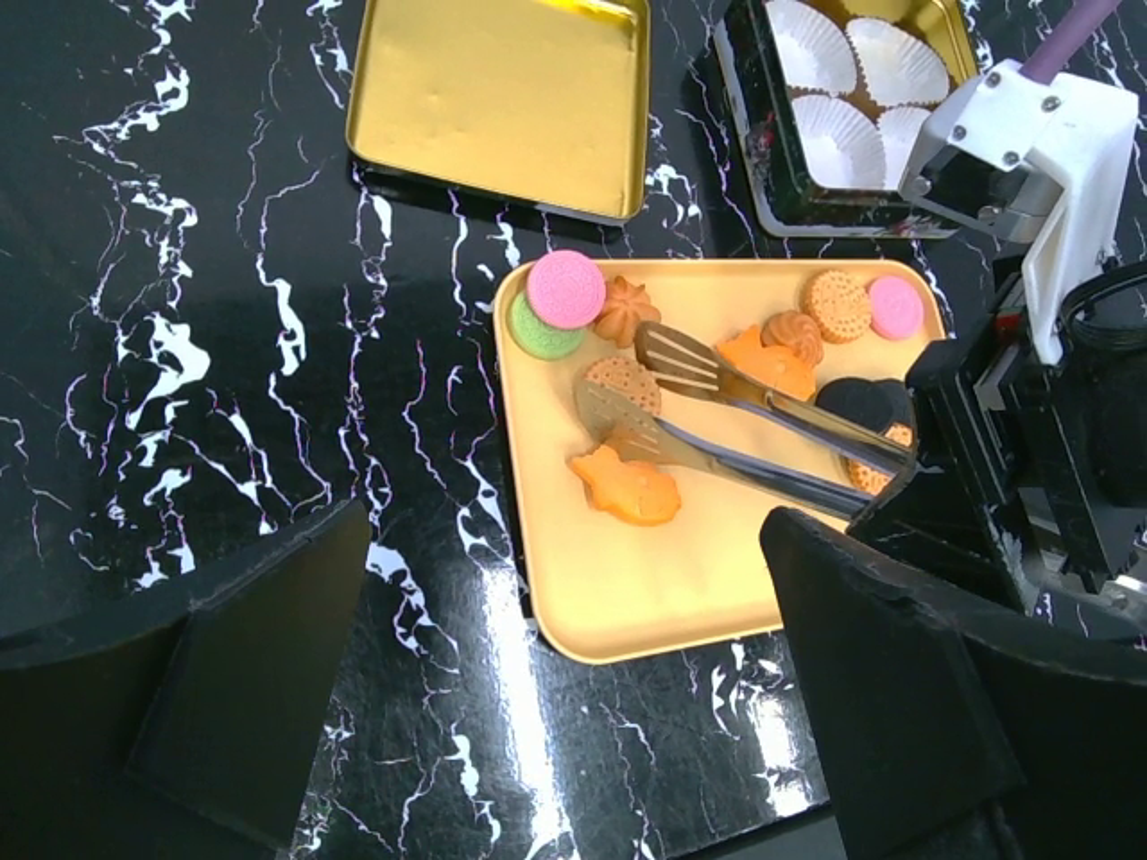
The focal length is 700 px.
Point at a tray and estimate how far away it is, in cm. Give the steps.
Position in the image: (515, 99)
Edge pixels: (350, 104), (646, 112)
Apparent size = √((646 - 350)² + (112 - 104)²) = 296 px
Physical size ≈ 18.3 cm
Depth = focal length · physical size / apparent size = 700 · 18.3 / 296 = 43.3 cm
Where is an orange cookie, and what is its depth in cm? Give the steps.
Position in the image: (834, 296)
Edge pixels: (818, 277), (861, 334)
Apparent size = √((861 - 818)² + (334 - 277)²) = 71 px
Physical size ≈ 4.6 cm
Depth = focal length · physical size / apparent size = 700 · 4.6 / 71 = 45.4 cm
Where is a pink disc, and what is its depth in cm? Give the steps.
Position in the image: (563, 282)
Edge pixels: (526, 290), (604, 290)
Apparent size = 604 - 526 = 78 px
Physical size ≈ 4.4 cm
Depth = focal length · physical size / apparent size = 700 · 4.4 / 78 = 39.5 cm
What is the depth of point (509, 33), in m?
0.44
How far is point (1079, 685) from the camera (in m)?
0.06
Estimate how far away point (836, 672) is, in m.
0.12
